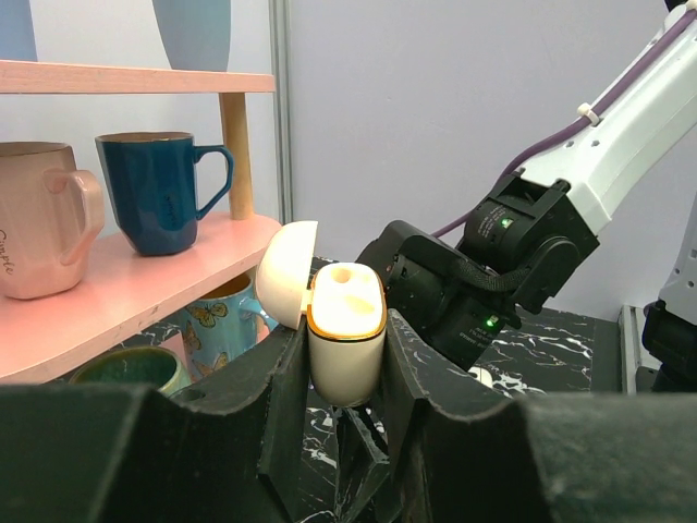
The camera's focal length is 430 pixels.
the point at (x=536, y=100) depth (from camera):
28 inches
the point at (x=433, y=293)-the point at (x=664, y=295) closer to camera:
The point at (x=433, y=293)
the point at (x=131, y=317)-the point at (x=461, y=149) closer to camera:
The point at (x=131, y=317)
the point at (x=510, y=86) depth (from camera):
28 inches
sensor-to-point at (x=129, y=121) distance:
26 inches
